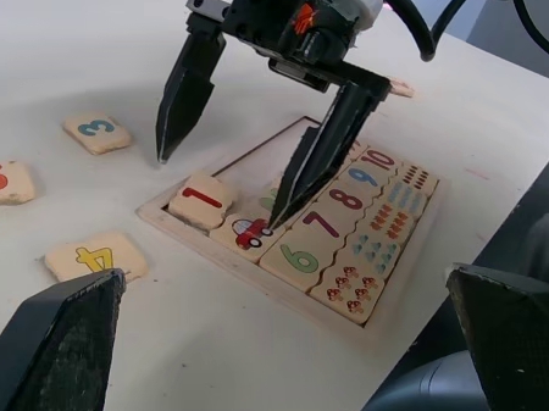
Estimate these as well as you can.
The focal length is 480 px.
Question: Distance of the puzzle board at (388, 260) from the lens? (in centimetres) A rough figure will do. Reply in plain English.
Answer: The estimated depth of the puzzle board at (388, 260) from the camera is 26 cm.

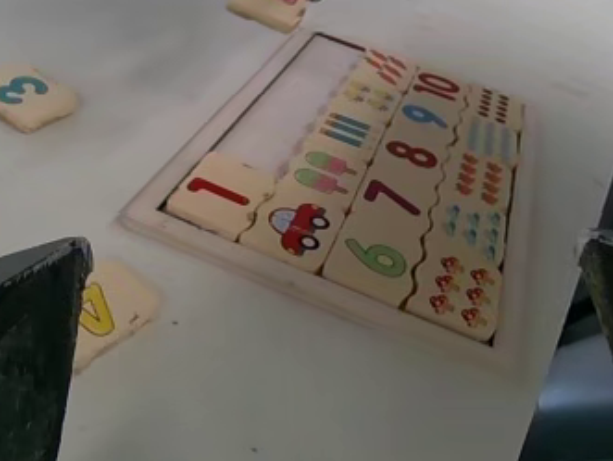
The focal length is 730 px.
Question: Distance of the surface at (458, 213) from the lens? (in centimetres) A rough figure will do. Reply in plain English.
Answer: The estimated depth of the surface at (458, 213) from the camera is 28 cm.

